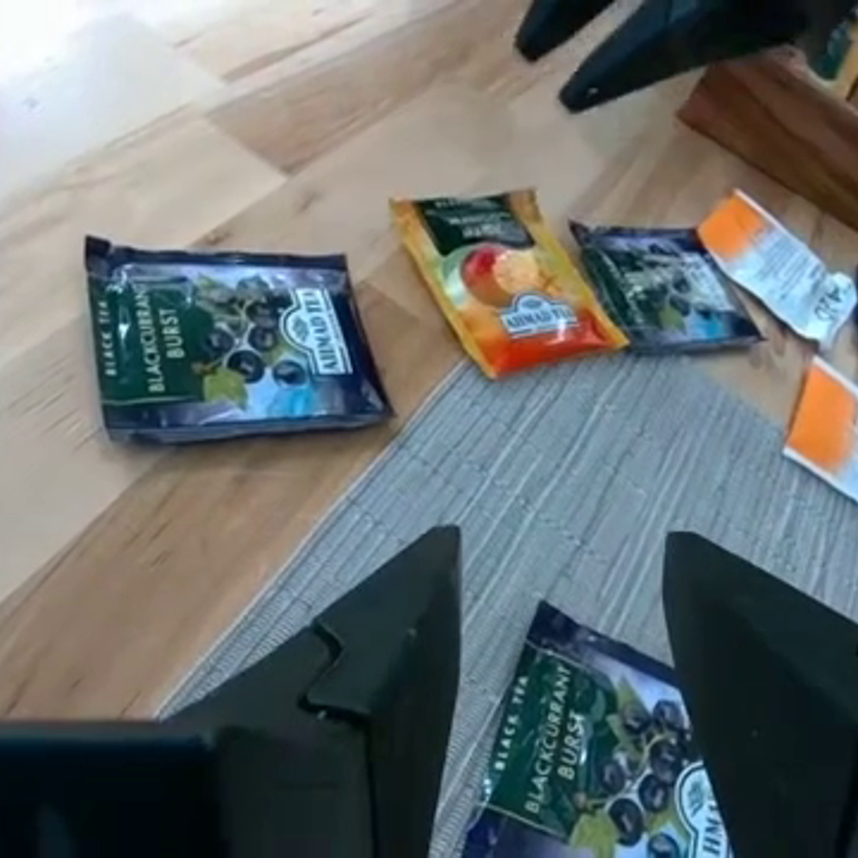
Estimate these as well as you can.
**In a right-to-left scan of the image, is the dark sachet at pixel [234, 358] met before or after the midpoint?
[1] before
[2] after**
2

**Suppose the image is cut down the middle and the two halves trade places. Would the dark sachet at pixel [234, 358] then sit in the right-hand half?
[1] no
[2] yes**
2

